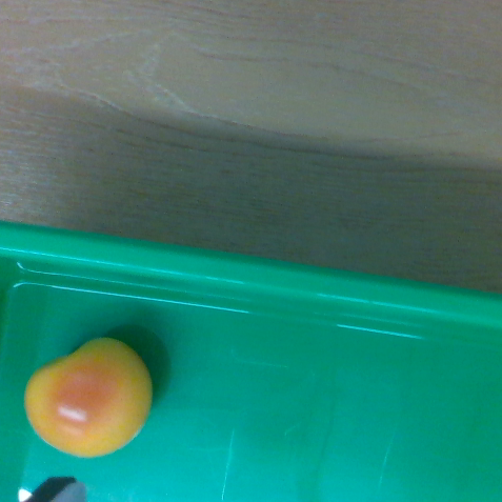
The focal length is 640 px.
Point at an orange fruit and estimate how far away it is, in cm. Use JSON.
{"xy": [87, 398], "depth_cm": 31.6}
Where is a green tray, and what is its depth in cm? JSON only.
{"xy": [306, 294], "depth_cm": 24.3}
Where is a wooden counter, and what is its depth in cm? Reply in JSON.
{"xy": [296, 124], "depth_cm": 37.5}
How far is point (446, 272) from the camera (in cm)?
37.9
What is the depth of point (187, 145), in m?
0.373
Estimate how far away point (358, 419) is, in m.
0.372
